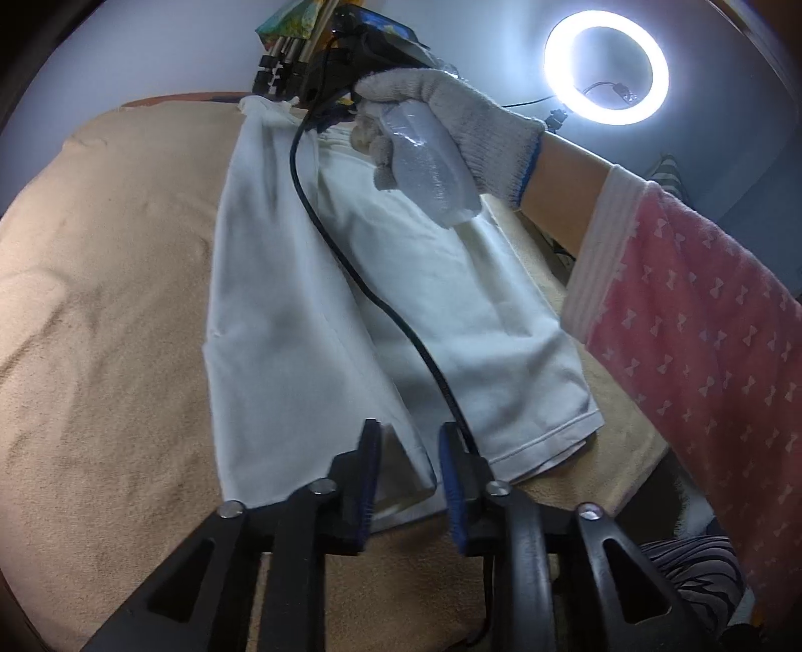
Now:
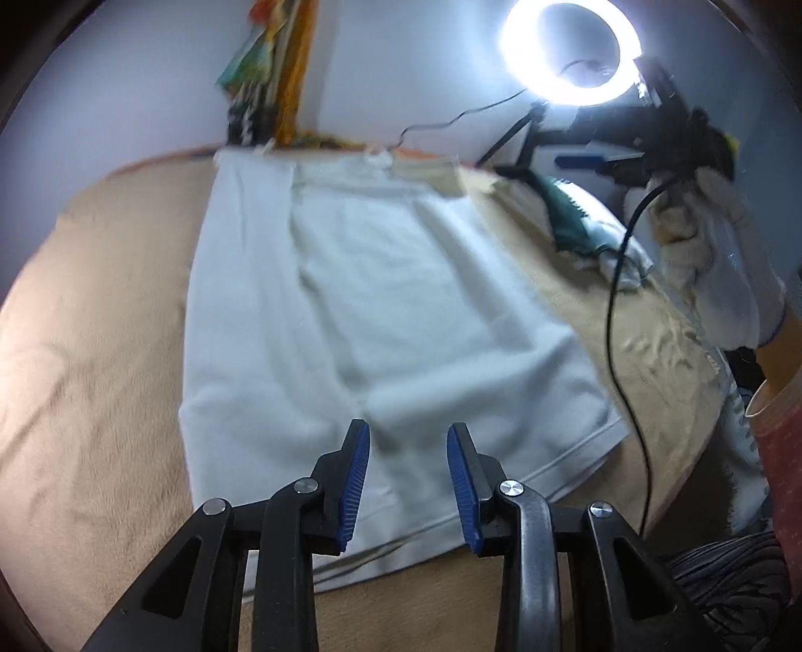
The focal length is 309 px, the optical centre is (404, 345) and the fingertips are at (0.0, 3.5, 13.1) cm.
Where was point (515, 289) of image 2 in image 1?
[518, 281]
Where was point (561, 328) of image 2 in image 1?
[555, 322]
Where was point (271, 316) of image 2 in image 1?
[300, 267]
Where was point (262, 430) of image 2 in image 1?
[292, 376]
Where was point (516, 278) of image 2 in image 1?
[519, 270]
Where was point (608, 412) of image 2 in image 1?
[588, 402]
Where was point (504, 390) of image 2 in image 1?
[507, 367]
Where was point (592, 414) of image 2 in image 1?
[576, 401]
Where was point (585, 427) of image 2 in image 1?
[570, 411]
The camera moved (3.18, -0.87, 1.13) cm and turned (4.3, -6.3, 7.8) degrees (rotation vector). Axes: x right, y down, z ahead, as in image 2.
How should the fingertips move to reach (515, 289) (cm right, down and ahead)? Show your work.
In image 1: (518, 281)
Lens distortion: small
Corrected for the turn = (518, 281) rotated by (-4.3, 6.3, -7.8) degrees = (548, 285)
Shift in x = 548 - 515 = 33 px
Pixels from centre = 548 - 404 = 144 px
Depth = (focal length · move right - pixels from centre · move ahead) / shift = (309 · 3.18 - 144 · 1.13) / 33 = (982.62 - 162.72) / 33 = 819.9 / 33 = 24.8 cm
Right of the camera ≈ 9.4 cm
Down from the camera ≈ -4.7 cm
Offset = (right, down, depth) - fingertips = (9.4, -4.7, 24.8) - (0.0, 3.5, 13.1) = (9.4, -8.2, 11.7) cm
Between the fingers? no
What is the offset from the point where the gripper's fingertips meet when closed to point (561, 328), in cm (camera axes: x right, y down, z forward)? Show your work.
In image 1: (555, 322)
Lens distortion: small
Corrected for the turn = (555, 322) rotated by (-4.3, 6.3, -7.8) degrees = (595, 321)
Shift in x = 595 - 561 = 34 px
Pixels from centre = 595 - 404 = 191 px
Depth = (focal length · move right - pixels from centre · move ahead) / shift = (309 · 3.18 - 191 · 1.13) / 34 = (982.62 - 215.83) / 34 = 766.79 / 34 = 22.6 cm
Right of the camera ≈ 12.6 cm
Down from the camera ≈ -1.3 cm
Offset = (right, down, depth) - fingertips = (12.6, -1.3, 22.6) - (0.0, 3.5, 13.1) = (12.6, -4.8, 9.5) cm
Between the fingers? no
